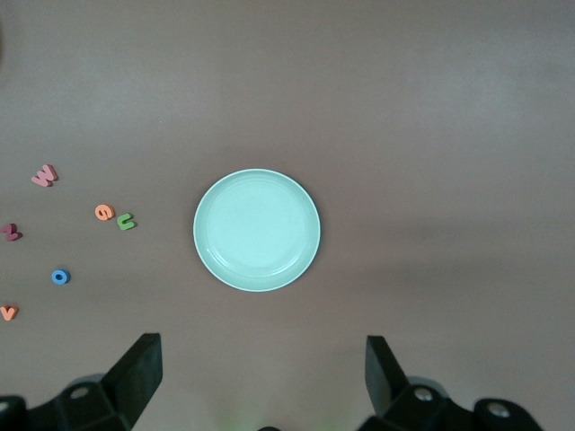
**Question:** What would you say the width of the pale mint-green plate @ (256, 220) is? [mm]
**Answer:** 199 millimeters

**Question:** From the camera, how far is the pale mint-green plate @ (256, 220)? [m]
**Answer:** 0.561 meters

